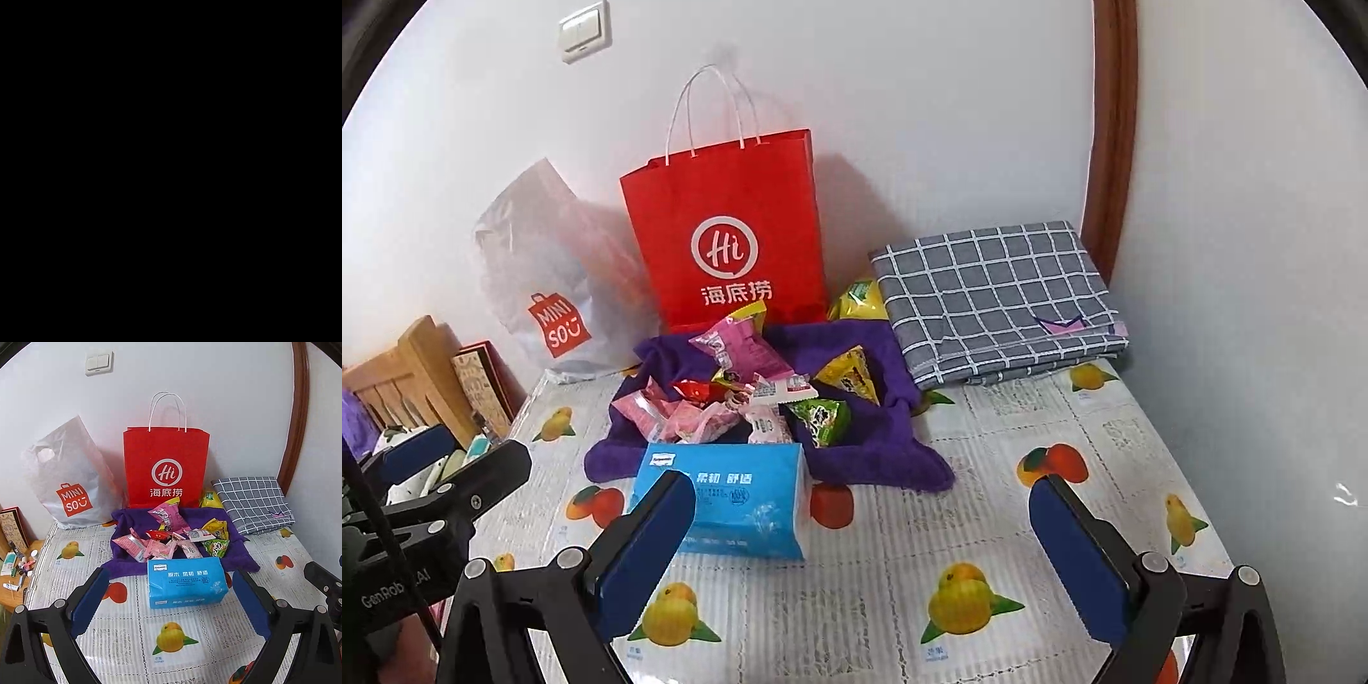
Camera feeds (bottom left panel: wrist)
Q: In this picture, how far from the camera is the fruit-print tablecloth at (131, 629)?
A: ~0.243 metres
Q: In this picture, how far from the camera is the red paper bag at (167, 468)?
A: ~0.429 metres
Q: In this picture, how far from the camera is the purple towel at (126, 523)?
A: ~0.460 metres
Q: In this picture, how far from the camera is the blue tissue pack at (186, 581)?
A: ~0.279 metres
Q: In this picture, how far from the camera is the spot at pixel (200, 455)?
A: ~0.422 metres
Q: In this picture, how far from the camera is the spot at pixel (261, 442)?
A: ~0.555 metres
